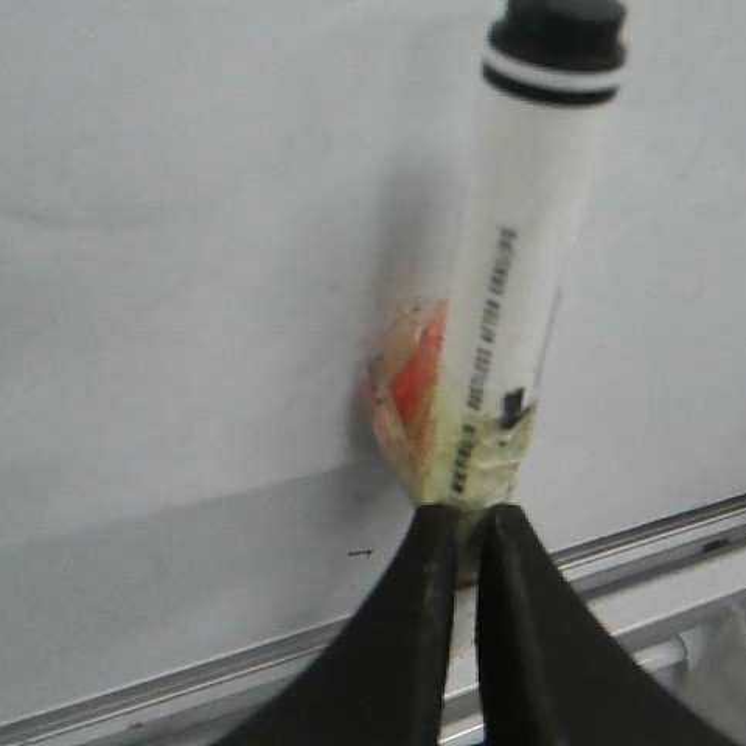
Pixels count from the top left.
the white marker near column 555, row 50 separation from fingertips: 74 mm
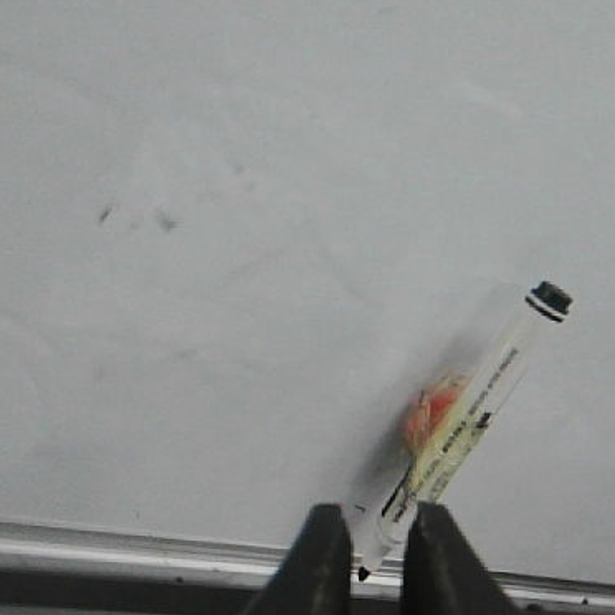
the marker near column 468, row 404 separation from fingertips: 177 mm
